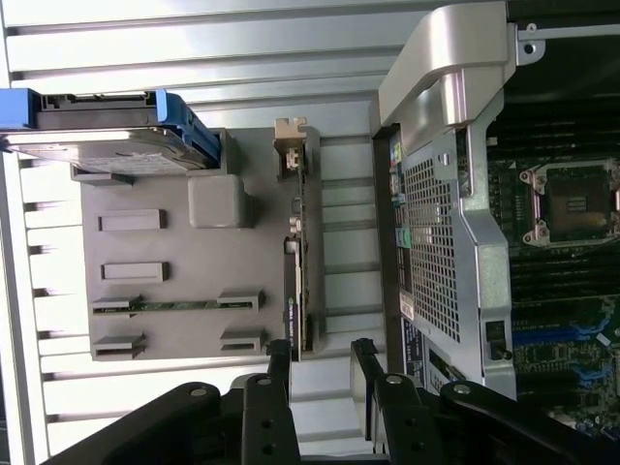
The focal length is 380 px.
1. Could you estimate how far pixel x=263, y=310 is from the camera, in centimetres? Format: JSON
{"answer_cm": 35.0}
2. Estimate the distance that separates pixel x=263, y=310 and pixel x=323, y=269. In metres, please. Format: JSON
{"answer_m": 0.066}
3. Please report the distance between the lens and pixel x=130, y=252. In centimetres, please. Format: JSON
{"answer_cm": 34.5}
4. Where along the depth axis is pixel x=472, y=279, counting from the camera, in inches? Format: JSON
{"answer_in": 7.7}
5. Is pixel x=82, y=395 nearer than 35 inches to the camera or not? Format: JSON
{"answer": true}
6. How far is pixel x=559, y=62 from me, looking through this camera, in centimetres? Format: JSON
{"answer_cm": 22.5}
